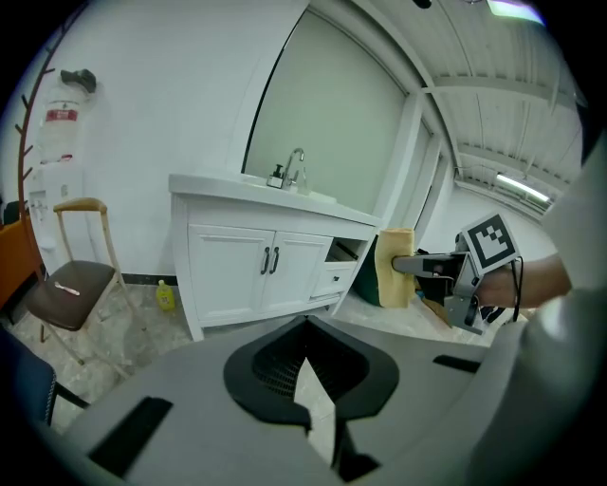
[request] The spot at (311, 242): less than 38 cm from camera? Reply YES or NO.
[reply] NO
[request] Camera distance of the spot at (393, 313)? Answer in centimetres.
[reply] 128.8 cm
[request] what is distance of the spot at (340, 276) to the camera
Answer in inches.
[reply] 34.1 in
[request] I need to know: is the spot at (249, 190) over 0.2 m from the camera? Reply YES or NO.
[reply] YES
